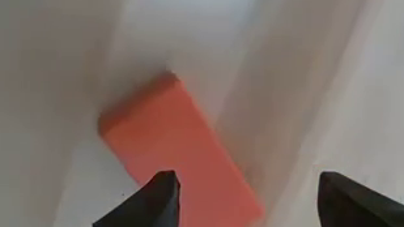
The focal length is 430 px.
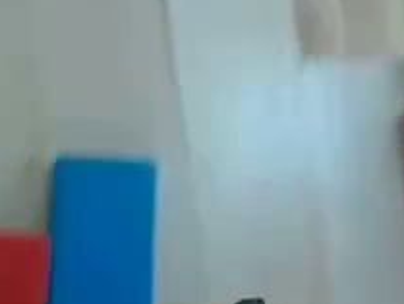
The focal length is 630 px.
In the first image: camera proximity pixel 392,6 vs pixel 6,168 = Pixel 6,168.
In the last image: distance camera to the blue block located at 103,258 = 19.2 cm.
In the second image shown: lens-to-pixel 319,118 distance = 22.0 cm.
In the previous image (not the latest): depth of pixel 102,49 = 13.2 cm.
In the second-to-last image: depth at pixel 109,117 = 13.8 cm.
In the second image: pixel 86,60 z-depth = 21.3 cm.
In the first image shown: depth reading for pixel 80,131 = 13.8 cm.
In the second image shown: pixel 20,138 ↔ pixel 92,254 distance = 4.3 cm.
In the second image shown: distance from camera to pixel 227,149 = 21.5 cm.
